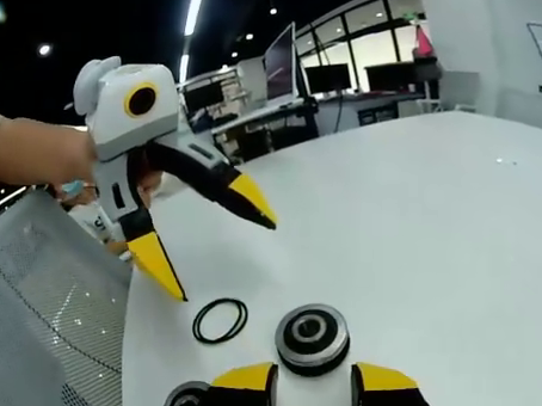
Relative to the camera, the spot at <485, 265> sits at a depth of 13.9 cm.
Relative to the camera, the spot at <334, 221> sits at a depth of 26.1 cm.
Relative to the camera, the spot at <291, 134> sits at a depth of 232.1 cm.
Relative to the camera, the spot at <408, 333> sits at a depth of 11.9 cm.
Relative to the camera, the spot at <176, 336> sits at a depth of 17.3 cm.
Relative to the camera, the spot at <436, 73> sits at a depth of 169.3 cm.
